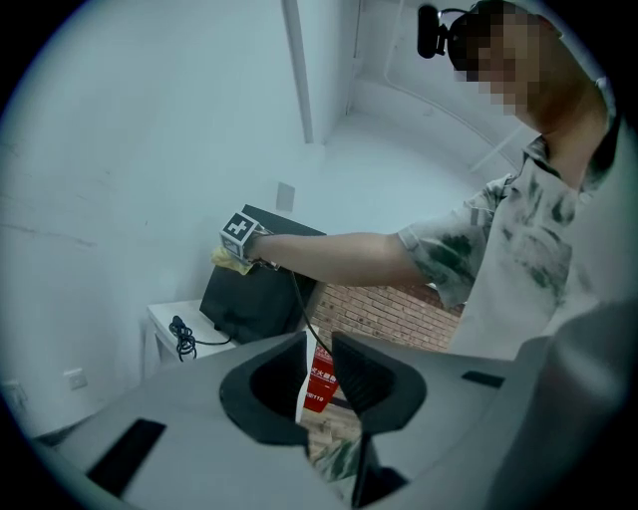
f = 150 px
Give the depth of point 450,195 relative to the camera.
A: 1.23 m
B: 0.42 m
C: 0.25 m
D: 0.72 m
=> A
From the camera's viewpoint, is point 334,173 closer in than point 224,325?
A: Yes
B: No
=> B
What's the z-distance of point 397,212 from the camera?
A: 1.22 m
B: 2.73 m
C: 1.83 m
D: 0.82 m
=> A
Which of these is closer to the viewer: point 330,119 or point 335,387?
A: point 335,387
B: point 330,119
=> A
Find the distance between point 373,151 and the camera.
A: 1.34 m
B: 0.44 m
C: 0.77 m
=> A
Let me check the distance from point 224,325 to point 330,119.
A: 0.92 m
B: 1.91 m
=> B
